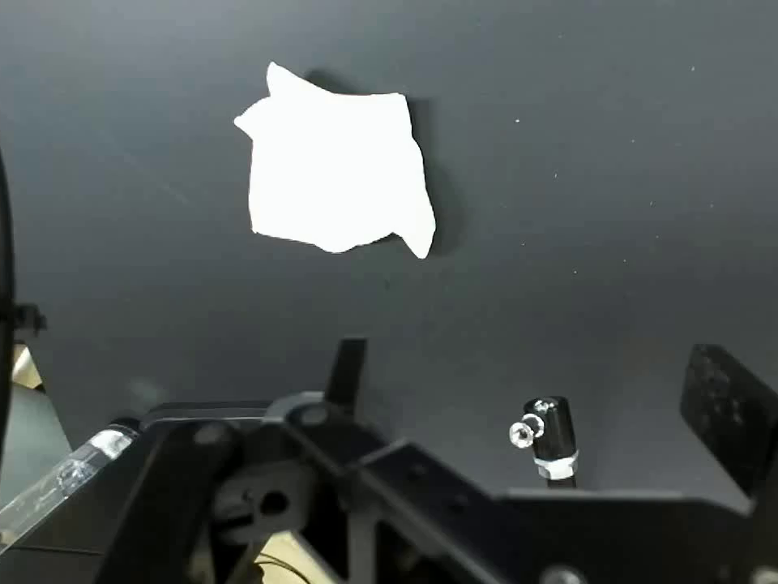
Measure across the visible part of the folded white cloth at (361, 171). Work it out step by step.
Physical size ≈ 18.5 cm
Edges: (252, 145), (426, 188)
Size in the image = sqrt((426 - 252)^2 + (188 - 145)^2) = 179 px
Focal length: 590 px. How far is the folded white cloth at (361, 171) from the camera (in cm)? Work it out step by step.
Depth = focal length * physical size / size in the image = 590 * 18.5 / 179 = 61.0 cm
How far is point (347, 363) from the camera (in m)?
0.14
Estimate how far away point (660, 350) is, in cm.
58.2
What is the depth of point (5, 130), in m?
0.67
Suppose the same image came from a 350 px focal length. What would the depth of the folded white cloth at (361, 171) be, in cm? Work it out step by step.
Depth = focal length * physical size / size in the image = 350 * 18.5 / 179 = 36.2 cm
